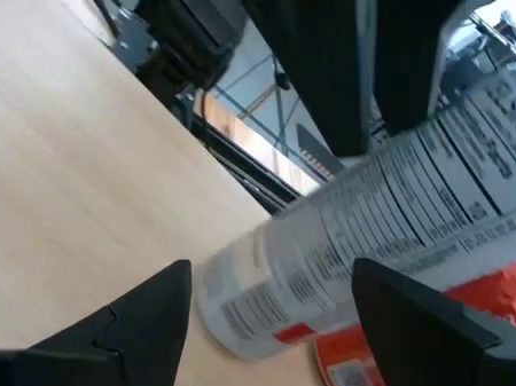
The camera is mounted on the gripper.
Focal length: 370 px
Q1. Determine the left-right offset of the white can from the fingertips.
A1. It comes to 57 mm right.

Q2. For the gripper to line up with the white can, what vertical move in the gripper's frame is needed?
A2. About 24 mm up.

